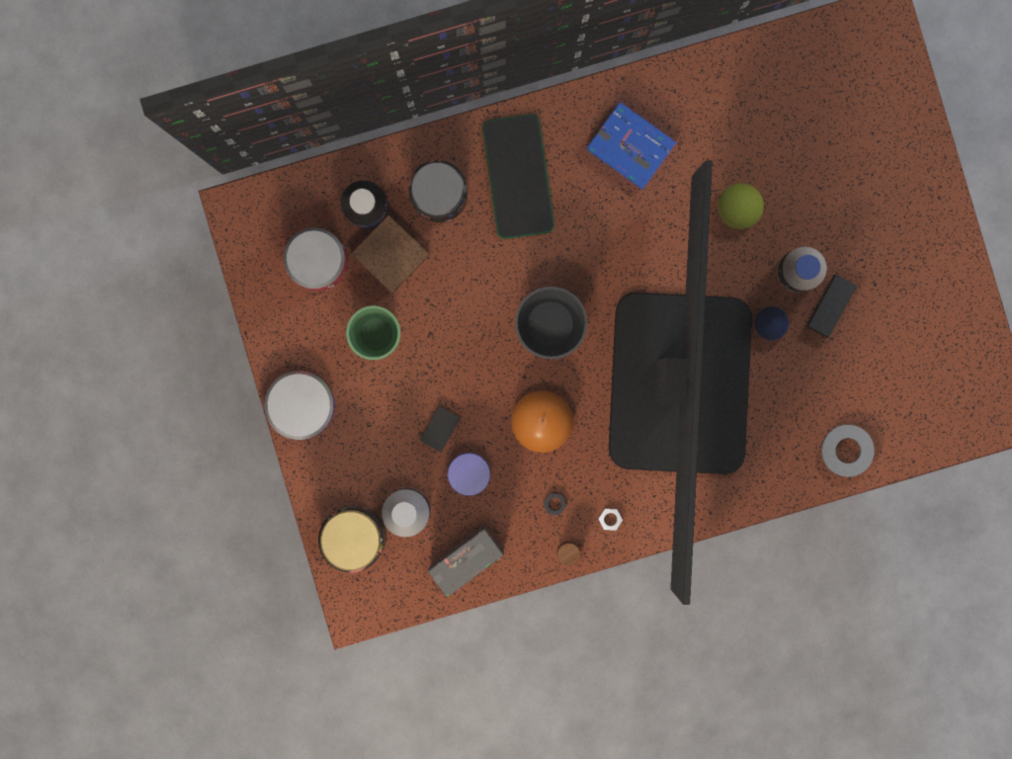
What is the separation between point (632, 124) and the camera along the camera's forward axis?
14.568 ft

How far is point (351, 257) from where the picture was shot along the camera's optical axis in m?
4.47

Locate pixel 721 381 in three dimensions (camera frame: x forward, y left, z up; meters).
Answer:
(4.457, -0.268, -0.003)

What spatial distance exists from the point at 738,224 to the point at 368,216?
0.46m

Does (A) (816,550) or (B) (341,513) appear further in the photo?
(A) (816,550)

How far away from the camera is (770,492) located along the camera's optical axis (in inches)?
175.86

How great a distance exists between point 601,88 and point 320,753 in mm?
1248

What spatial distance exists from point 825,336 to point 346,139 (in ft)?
3.44

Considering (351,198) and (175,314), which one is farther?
(175,314)

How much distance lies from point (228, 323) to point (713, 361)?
3.356 ft

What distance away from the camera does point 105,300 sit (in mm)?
5237

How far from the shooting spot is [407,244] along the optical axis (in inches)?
174.40

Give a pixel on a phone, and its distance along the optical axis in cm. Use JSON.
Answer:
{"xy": [518, 176], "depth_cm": 446.0}

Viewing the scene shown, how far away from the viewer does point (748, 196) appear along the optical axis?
441.4cm

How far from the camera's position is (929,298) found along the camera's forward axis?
175.88 inches

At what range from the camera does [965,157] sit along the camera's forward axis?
523.7 cm

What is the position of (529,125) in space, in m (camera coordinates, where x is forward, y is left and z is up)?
(4.460, -0.029, 0.315)

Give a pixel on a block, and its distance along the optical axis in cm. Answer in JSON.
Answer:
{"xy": [440, 429], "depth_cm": 445.2}
